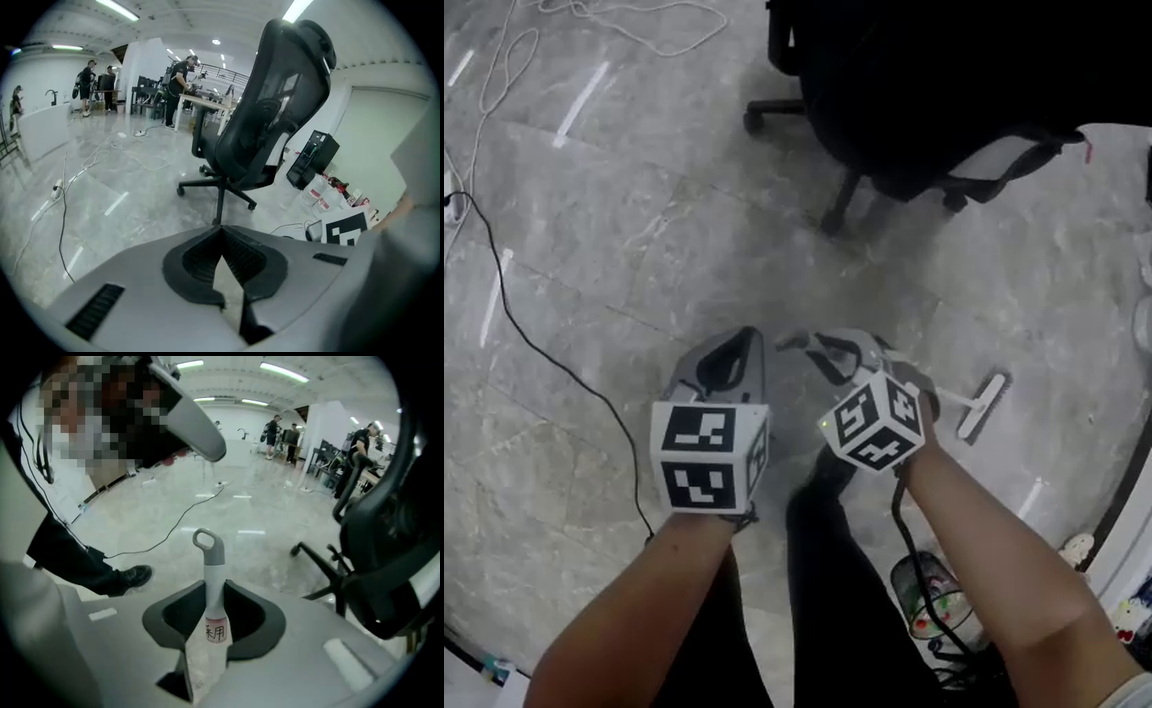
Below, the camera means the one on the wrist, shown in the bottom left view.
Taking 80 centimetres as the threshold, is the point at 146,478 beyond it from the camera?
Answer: Yes
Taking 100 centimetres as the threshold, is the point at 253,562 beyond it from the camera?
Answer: No
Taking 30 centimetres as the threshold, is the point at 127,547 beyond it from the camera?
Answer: Yes
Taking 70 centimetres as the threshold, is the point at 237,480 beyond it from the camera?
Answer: Yes
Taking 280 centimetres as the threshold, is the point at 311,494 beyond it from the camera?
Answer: No
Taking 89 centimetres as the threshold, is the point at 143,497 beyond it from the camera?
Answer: Yes
